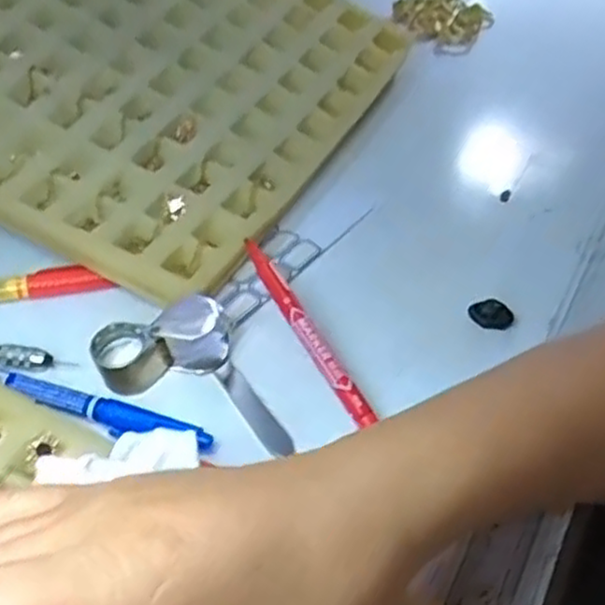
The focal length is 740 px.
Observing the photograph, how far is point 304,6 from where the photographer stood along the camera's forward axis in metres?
0.48

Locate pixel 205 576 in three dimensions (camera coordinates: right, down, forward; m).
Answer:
(-0.021, 0.058, 0.151)

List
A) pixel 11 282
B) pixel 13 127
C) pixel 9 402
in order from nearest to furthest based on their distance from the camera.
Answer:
pixel 9 402 < pixel 11 282 < pixel 13 127

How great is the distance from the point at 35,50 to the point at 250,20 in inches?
4.98

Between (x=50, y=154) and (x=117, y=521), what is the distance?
0.26m

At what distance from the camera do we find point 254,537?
163 mm

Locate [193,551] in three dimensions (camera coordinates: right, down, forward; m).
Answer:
(-0.024, 0.053, 0.155)

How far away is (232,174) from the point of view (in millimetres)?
390

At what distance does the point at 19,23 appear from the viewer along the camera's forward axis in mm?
420

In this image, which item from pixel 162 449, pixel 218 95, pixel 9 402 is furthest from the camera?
pixel 218 95

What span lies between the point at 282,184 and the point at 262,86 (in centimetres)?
7.0

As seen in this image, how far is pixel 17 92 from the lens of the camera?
0.40 metres

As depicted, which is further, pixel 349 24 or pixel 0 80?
pixel 349 24

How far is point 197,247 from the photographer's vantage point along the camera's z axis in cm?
35.2

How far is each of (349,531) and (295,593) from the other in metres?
0.02

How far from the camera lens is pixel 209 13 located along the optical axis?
18.14 inches

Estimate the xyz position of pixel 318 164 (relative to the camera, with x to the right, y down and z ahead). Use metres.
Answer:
(0.009, -0.076, 0.425)

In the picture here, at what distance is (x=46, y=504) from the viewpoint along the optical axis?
0.19 meters

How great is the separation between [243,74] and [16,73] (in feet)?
0.40

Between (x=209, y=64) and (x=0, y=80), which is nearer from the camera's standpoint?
(x=0, y=80)

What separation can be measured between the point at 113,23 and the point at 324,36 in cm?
12.7

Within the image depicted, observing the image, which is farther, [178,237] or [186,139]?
[186,139]

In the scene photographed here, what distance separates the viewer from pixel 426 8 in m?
0.55
